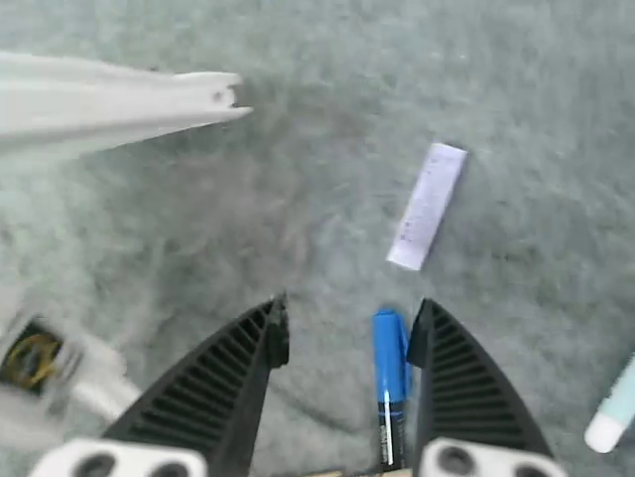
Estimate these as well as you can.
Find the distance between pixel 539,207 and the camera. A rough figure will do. Roughly 0.21 m.
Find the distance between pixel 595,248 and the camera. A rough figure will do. Roughly 0.20 m.
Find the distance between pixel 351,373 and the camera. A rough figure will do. Roughly 0.21 m.
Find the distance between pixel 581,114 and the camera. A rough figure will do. Roughly 0.21 m.
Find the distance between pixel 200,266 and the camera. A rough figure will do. Roughly 0.23 m.
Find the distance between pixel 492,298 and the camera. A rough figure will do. Roughly 0.21 m.
